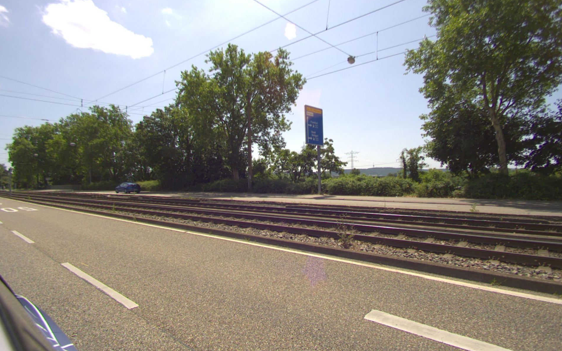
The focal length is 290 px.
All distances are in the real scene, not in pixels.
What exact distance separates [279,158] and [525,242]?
37.1 meters

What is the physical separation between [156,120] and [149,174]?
16.1 metres

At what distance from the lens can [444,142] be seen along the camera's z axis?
23.2 m

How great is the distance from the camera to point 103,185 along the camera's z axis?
59.7 meters

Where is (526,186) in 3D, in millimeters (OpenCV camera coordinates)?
(15128, 638, 18343)

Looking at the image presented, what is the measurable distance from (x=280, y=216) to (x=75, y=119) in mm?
74553

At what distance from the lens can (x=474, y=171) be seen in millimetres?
23640

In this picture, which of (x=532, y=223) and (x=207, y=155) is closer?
(x=532, y=223)

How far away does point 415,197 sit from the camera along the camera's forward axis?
72.3 ft

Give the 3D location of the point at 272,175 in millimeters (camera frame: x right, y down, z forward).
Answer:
(-1176, 46, 42605)

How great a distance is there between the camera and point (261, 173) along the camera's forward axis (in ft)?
128

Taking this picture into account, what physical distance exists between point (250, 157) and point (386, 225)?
85.2 feet

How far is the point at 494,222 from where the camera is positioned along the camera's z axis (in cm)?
888

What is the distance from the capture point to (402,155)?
2899 centimetres

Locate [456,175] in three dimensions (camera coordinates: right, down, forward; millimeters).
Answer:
(14555, -42, 24639)

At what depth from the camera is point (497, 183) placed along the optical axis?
1931cm

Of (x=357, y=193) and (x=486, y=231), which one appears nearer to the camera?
(x=486, y=231)

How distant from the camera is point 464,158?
2234cm

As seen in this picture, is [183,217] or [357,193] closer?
[183,217]

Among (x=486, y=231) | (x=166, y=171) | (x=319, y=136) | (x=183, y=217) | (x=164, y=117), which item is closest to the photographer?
(x=486, y=231)

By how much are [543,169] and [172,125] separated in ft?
131

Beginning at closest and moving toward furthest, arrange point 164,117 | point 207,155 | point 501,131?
point 501,131 → point 207,155 → point 164,117

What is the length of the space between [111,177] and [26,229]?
59060 mm
